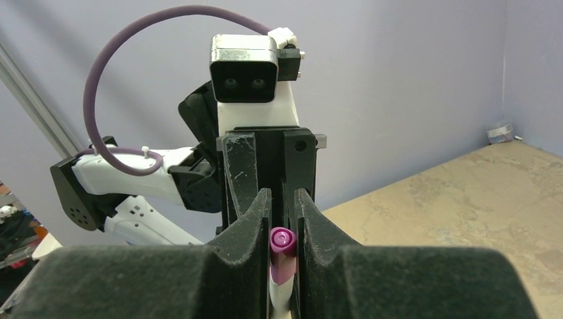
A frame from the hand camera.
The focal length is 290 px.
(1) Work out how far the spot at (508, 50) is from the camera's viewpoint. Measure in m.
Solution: Roughly 0.700 metres
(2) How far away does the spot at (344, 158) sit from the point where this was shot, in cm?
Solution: Roughly 76.2 centimetres
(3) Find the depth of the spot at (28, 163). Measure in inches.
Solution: Roughly 24.7 inches
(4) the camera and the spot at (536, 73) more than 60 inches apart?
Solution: No
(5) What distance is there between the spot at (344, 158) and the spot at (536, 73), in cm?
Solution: Roughly 47.8 centimetres
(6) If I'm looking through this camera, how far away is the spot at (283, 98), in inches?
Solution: Roughly 8.0 inches
